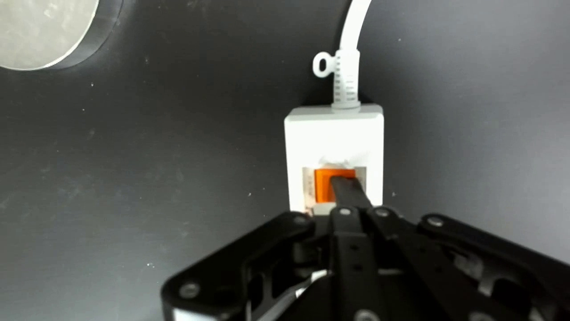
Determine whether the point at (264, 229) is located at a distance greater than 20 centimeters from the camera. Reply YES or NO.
NO
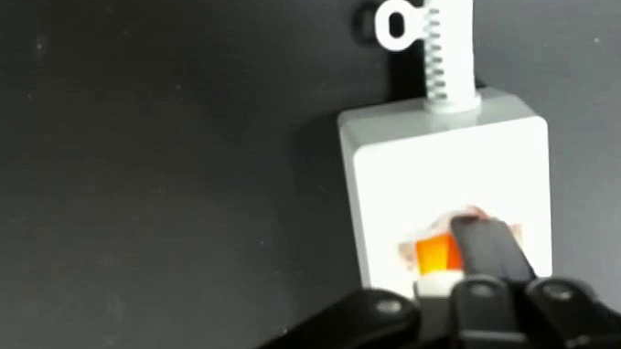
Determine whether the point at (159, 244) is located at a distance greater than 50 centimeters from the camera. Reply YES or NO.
NO
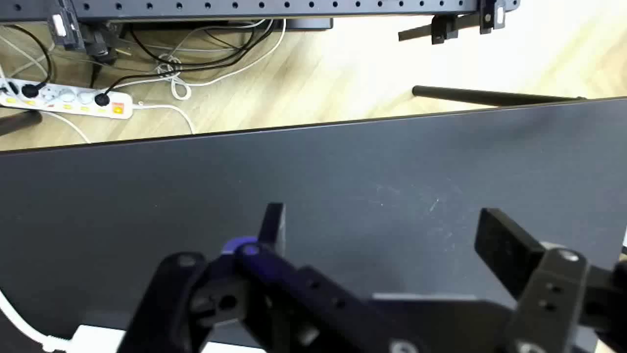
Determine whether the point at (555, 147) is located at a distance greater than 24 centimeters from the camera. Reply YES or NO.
YES
